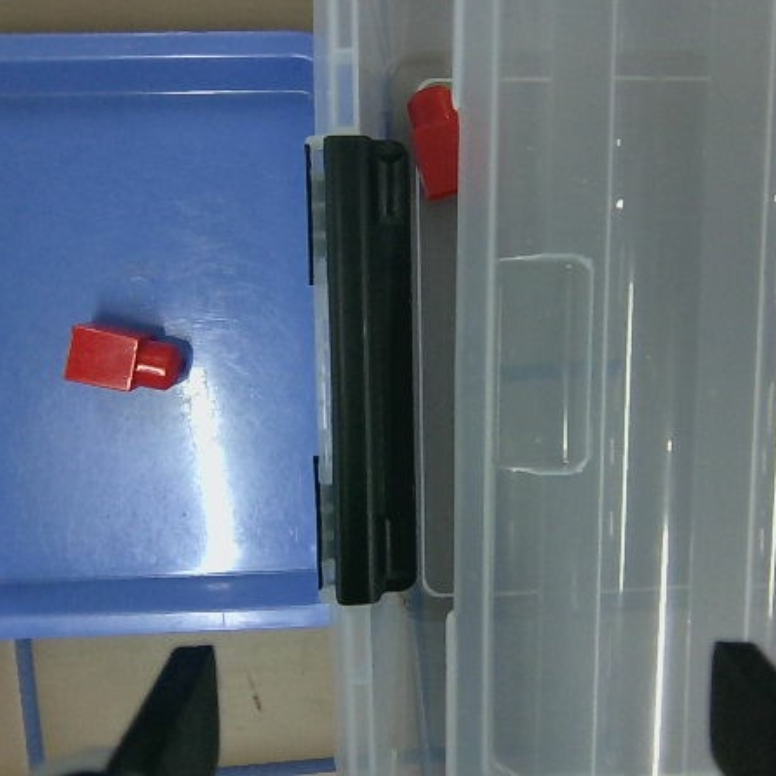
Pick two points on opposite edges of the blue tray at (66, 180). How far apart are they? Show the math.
Physical size ≈ 33.0 cm
Opposite edges: (89, 35), (105, 632)
Size in pixels = √((105 − 89)² + (632 − 35)²) = 597 px
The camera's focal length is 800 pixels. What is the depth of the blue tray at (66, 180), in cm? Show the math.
Distance = focal length × physical size ÷ size in pixels = 800 × 33.0 ÷ 597 = 44.2 cm
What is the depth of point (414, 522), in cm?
32.4
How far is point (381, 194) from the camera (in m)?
0.31
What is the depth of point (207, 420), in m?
0.48
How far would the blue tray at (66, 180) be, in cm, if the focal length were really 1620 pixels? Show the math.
Distance = focal length × physical size ÷ size in pixels = 1620 × 33.0 ÷ 597 = 89.5 cm
